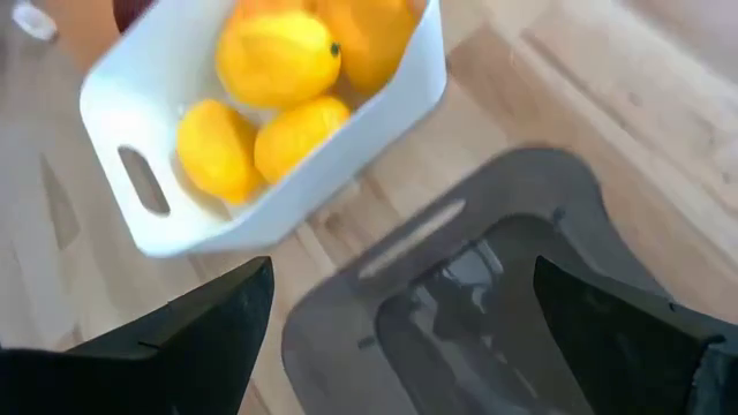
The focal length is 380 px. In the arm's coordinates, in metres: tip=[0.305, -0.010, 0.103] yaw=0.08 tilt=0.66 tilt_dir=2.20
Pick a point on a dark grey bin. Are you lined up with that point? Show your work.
Dark grey bin: at (461, 301)
Where the gripper would land if lowered vertically: (471, 277)
Gap right in the picture ≈ -0.006 m
Gap up in the picture ≈ -0.014 m
Picture right, in the arm's axes = (cos(yaw), sin(yaw)) = (cos(0.08), sin(0.08)) = (0.997, 0.080)
Picture up, in the arm's axes = (-sin(yaw), cos(yaw)) = (-0.080, 0.997)
Move = gap right * picture right + gap up * picture up = -0.006 * (0.997, 0.080) + (-0.014) * (-0.080, 0.997) = (-0.005, -0.014) m
Target = tip + move = (0.305, -0.010) + (-0.005, -0.014) = (0.300, -0.024) m
Length of the move = sqrt((-0.005)^2 + (-0.014)^2) = 0.015 m
Lined up (within 0.02 m)? 0.015 < 0.02, so yes
